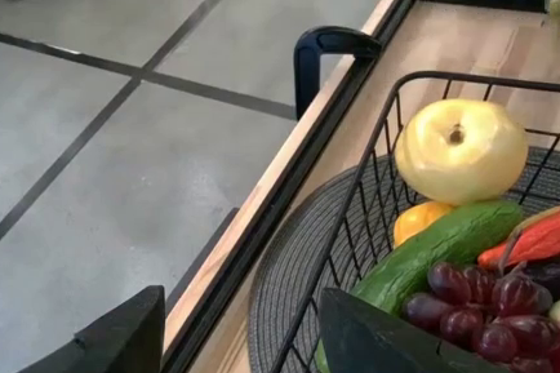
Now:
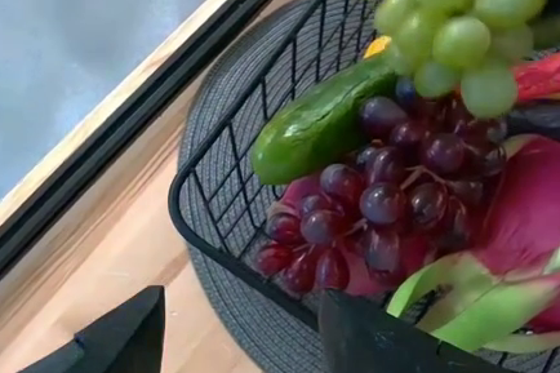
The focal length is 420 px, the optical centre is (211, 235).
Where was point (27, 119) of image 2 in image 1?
[98, 304]
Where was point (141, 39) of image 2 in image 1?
[187, 213]
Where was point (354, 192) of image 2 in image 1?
out of view
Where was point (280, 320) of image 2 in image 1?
out of view
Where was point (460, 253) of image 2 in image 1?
out of view
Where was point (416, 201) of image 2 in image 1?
out of view
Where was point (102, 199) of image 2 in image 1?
out of view
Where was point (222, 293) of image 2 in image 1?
out of view
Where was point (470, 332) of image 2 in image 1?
out of view
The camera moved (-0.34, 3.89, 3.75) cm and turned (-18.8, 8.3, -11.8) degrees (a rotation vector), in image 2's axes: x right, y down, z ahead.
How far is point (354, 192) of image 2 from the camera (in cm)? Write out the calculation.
Match in image 1: out of view, so can't triangulate
Estimated depth ≈ 18.6 cm
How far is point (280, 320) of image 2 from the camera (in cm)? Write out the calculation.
Match in image 1: out of view, so can't triangulate
Estimated depth ≈ 28.9 cm
